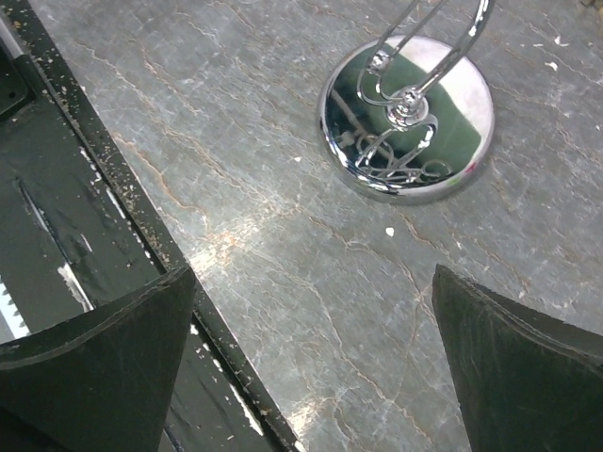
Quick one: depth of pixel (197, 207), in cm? approximately 34.7 cm
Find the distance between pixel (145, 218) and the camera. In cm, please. approximately 35.1 cm
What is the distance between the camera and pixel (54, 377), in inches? approximately 2.8 in
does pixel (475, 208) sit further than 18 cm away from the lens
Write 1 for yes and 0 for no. 1
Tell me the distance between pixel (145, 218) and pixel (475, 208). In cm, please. approximately 27.4 cm
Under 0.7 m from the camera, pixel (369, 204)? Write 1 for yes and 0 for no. 1
